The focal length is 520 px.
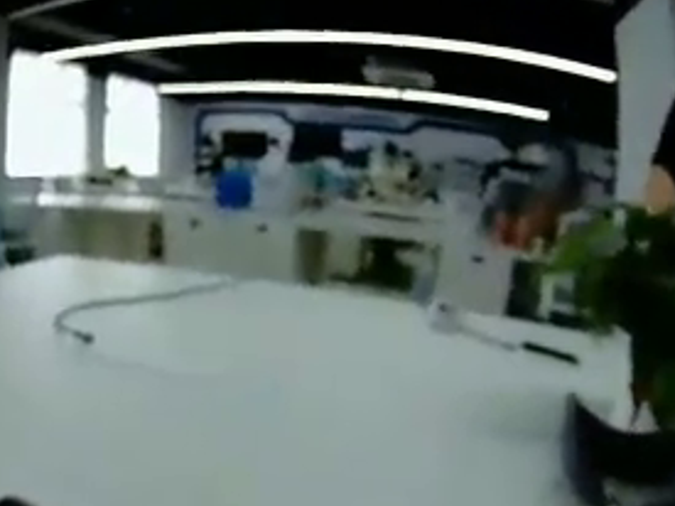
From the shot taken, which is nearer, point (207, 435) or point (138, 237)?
point (207, 435)

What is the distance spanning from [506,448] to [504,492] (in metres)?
0.09

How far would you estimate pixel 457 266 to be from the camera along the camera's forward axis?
2648mm

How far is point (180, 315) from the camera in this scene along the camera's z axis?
0.81 m

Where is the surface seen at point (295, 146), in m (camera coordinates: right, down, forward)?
(-0.406, -1.129, 5.447)

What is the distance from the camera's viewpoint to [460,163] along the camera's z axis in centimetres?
499.0

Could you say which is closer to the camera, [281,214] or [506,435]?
[506,435]

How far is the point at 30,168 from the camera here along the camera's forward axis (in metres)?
4.07

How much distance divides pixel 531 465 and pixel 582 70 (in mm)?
4622

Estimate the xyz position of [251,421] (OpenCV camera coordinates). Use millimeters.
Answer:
(-82, 168, 496)

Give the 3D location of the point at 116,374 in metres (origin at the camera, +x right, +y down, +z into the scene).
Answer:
(-0.256, 0.143, 0.556)

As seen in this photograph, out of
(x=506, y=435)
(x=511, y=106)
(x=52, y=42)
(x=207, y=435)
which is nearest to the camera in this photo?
(x=207, y=435)

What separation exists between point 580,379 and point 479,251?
74.88 inches

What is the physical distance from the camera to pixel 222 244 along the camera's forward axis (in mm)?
2696

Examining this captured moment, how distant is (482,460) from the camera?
0.48 metres

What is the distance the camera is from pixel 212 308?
0.89 metres

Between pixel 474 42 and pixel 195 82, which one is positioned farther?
pixel 195 82

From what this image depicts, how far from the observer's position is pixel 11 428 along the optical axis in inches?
15.38

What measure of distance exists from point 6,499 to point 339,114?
17.552 feet

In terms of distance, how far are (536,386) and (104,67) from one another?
5324mm

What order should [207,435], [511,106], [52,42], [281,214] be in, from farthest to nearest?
[511,106] → [52,42] → [281,214] → [207,435]

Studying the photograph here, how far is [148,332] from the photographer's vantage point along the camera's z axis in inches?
28.21

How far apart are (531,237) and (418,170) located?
2152 mm
